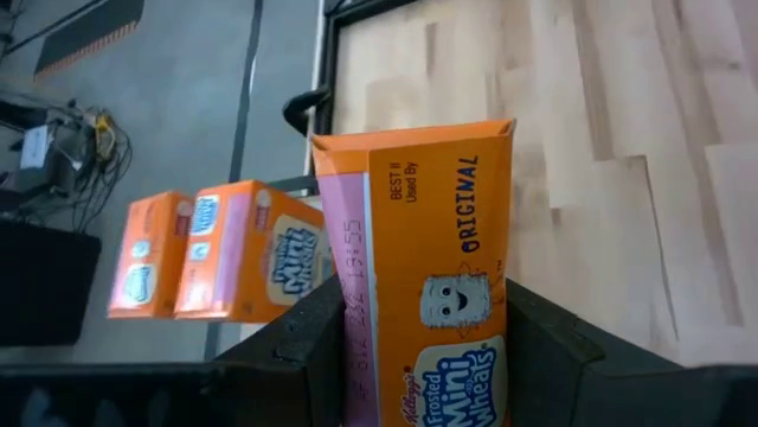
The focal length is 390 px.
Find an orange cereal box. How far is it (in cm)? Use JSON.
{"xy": [415, 183], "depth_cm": 7.0}
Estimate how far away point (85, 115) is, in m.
2.636
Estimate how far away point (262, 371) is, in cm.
4.2
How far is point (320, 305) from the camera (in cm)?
8.0
